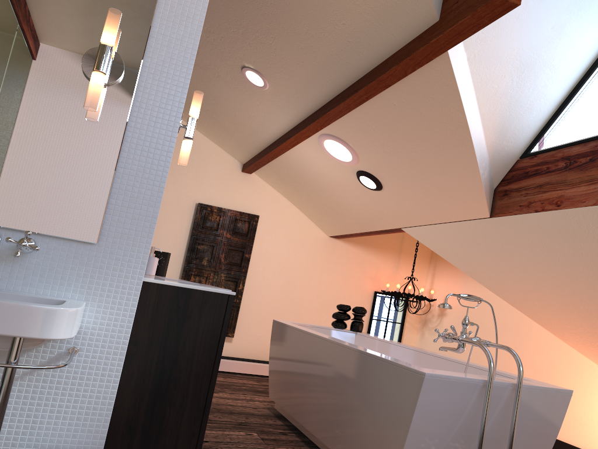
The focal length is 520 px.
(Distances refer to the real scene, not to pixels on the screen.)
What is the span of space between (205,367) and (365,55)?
5.82ft

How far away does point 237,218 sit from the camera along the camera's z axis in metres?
5.32

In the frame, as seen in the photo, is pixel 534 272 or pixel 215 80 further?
pixel 215 80

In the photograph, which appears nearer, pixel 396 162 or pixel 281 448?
pixel 281 448

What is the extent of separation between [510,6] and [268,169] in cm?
339

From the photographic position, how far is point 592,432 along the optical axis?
381 cm

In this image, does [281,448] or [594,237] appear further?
[281,448]

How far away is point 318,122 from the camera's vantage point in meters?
3.50

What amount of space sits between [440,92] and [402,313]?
3.77m

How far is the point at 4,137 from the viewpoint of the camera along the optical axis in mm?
1591

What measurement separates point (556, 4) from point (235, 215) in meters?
3.50

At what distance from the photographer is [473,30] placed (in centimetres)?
211

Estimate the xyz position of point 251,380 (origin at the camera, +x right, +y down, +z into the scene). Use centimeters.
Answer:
(-45, 129, 493)

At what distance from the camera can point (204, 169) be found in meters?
5.30

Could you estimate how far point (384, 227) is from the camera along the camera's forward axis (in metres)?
4.52

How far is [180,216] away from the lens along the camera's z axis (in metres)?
5.19

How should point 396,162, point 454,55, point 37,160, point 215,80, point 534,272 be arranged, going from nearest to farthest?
1. point 37,160
2. point 454,55
3. point 534,272
4. point 396,162
5. point 215,80

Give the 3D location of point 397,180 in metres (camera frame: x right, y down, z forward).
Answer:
(0.70, -0.46, 3.68)

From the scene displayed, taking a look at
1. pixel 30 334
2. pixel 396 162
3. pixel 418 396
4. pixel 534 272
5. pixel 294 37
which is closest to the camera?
pixel 30 334

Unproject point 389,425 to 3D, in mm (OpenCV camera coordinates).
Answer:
(399, 798, 2289)

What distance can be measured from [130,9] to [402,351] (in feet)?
8.79

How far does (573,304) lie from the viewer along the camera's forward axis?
3.02 metres

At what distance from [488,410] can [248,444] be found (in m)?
1.43
